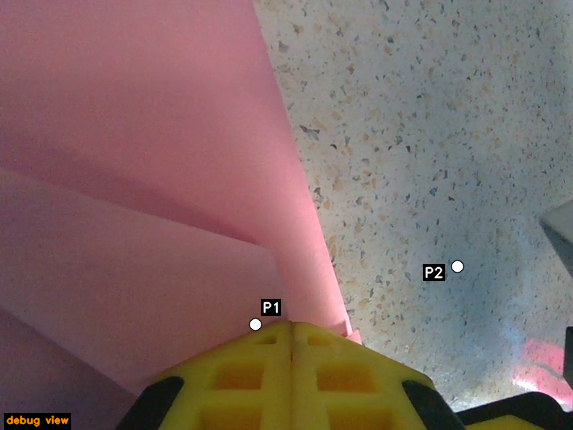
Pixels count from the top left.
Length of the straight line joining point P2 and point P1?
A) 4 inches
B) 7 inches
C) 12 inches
A)
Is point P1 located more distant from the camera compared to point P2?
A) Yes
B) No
B)
